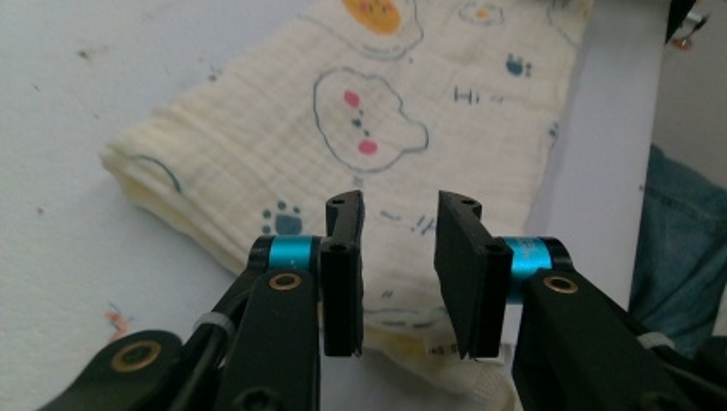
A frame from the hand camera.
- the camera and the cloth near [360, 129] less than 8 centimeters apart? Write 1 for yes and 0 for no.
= 0
